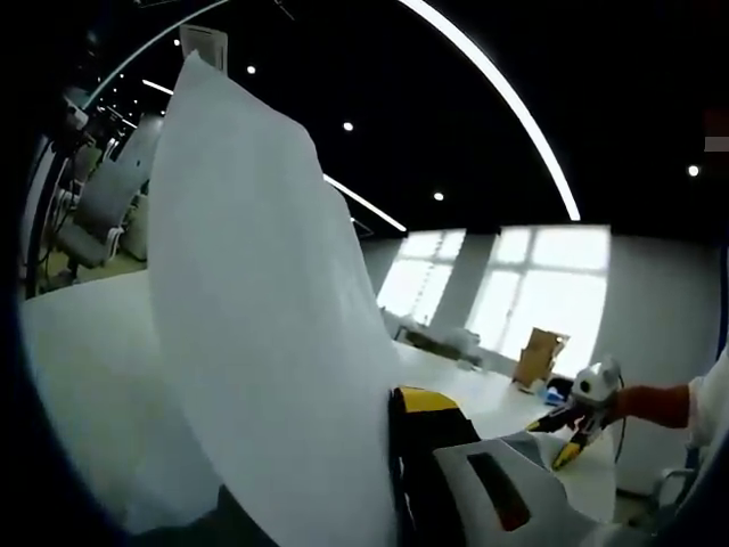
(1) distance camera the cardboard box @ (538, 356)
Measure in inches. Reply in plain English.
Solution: Seen from the camera, the cardboard box @ (538, 356) lies at a depth of 56.7 in.
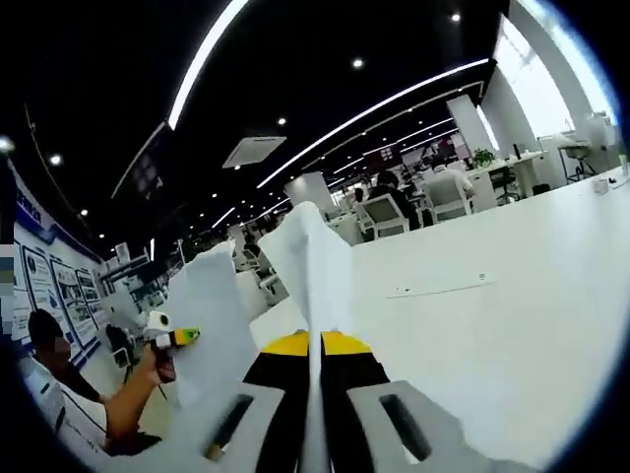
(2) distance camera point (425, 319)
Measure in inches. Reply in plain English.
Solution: Seen from the camera, point (425, 319) lies at a depth of 13.3 in.
